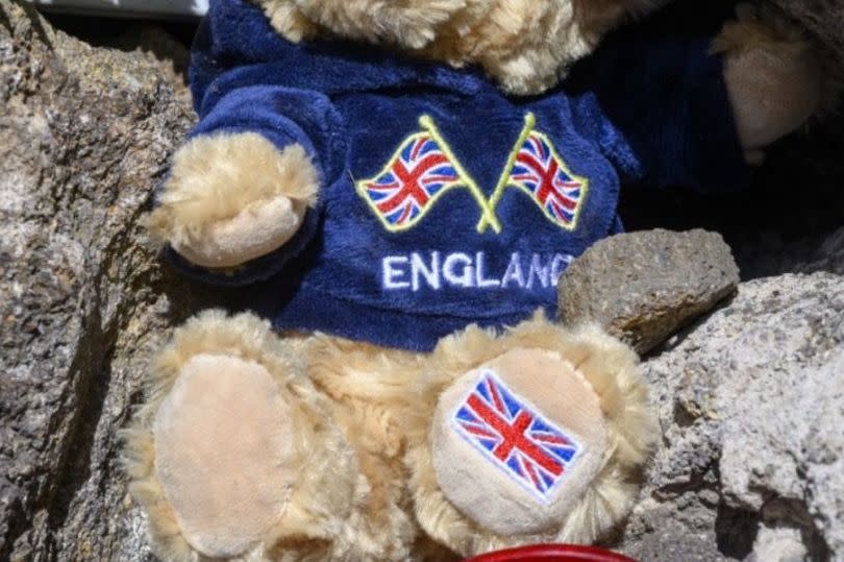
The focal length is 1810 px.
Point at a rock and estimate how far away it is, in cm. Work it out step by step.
Position in the image: (647, 284)
Endpoints: (560, 302), (735, 265)
Size in the image = sqrt((735 - 560)^2 + (302 - 265)^2) = 179 px
True size: about 6.3 cm
Depth = focal length * true size / size in the image = 1810 * 6.3 / 179 = 63.7 cm
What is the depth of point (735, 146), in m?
0.689
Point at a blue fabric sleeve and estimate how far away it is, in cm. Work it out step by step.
Position in the image: (267, 117)
Endpoints: (229, 2), (279, 269)
Size in the image = sqrt((279 - 229)^2 + (269 - 2)^2) = 272 px
True size: about 9.5 cm
Depth = focal length * true size / size in the image = 1810 * 9.5 / 272 = 63.2 cm
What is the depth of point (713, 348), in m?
0.640
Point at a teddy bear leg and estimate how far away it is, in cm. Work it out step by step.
Position in the image: (528, 438)
Endpoints: (416, 505), (637, 373)
Size in the image = sqrt((637 - 416)^2 + (505 - 373)^2) = 257 px
True size: about 8.5 cm
Depth = focal length * true size / size in the image = 1810 * 8.5 / 257 = 59.9 cm
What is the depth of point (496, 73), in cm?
66.0
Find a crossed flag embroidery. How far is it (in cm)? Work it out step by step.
Position in the image: (446, 172)
Endpoints: (356, 182), (588, 180)
Size in the image = sqrt((588 - 356)^2 + (182 - 180)^2) = 232 px
True size: about 8.3 cm
Depth = focal length * true size / size in the image = 1810 * 8.3 / 232 = 64.8 cm
